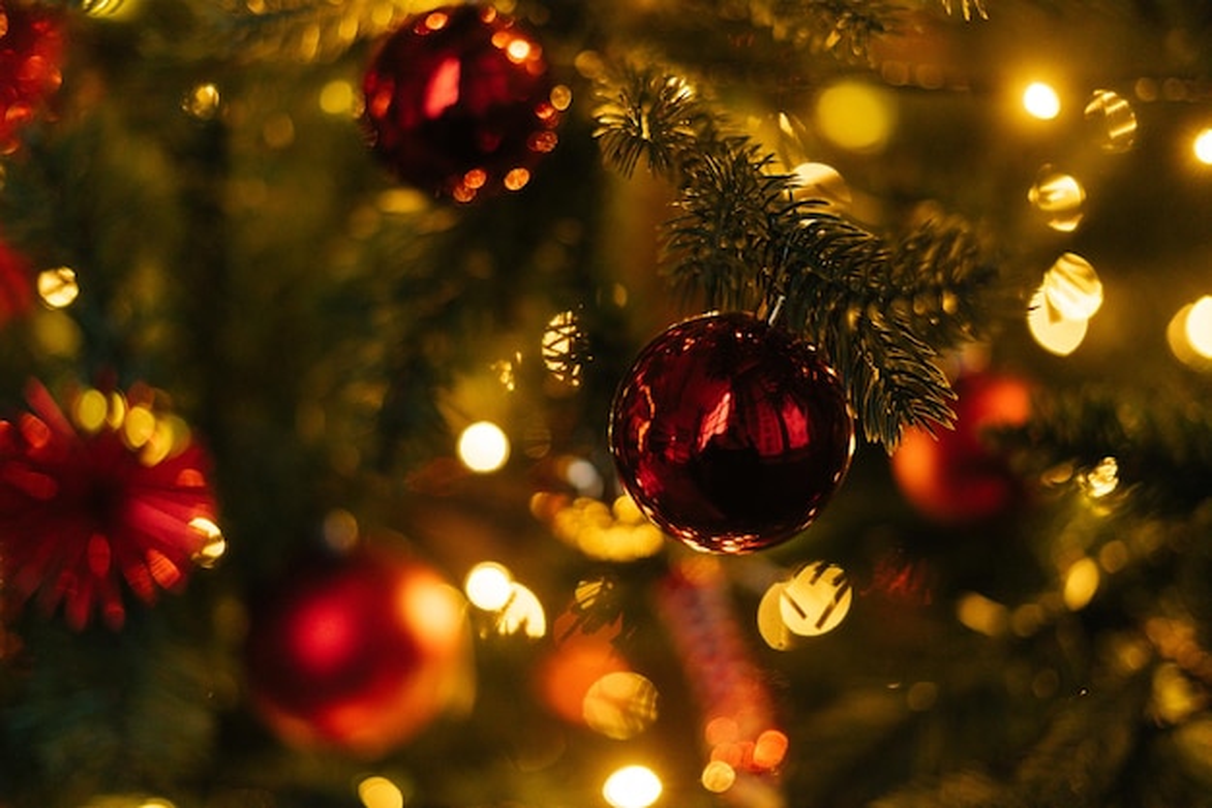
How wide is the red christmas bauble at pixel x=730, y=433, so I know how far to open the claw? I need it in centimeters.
6.0cm.
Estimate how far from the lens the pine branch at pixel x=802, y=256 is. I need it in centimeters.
44.1cm.
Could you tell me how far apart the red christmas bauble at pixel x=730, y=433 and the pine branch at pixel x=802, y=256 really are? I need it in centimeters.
4.8cm.
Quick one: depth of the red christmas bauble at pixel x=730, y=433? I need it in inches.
17.3in.
